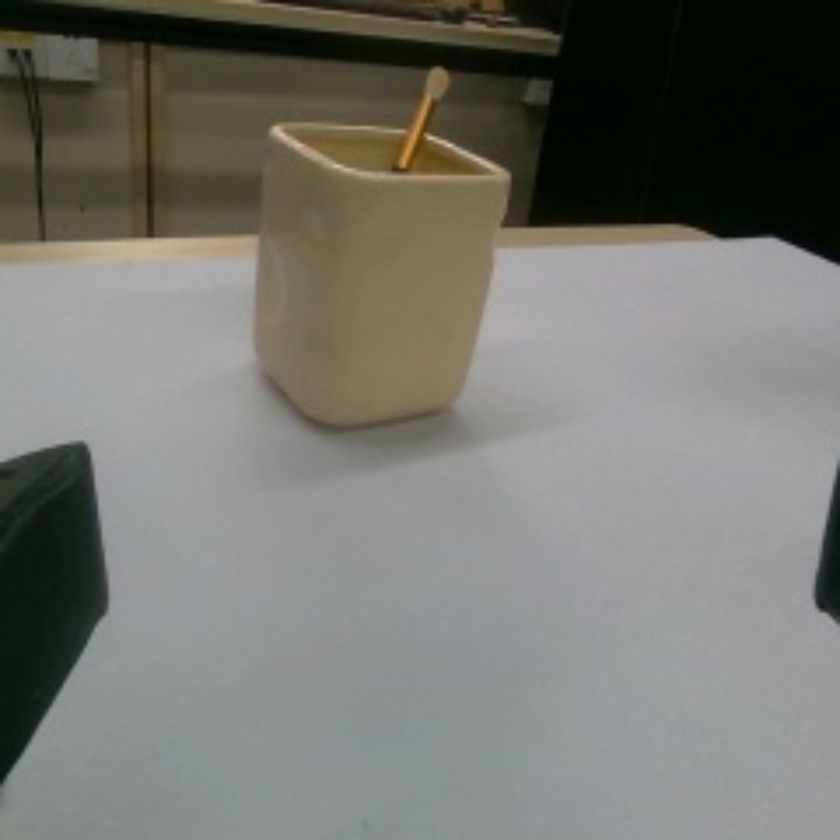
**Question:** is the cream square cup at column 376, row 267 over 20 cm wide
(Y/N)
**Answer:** N

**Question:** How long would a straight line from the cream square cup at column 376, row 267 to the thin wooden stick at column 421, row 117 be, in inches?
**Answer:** about 3.9 in

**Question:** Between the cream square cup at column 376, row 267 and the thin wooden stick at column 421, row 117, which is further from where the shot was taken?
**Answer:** the thin wooden stick

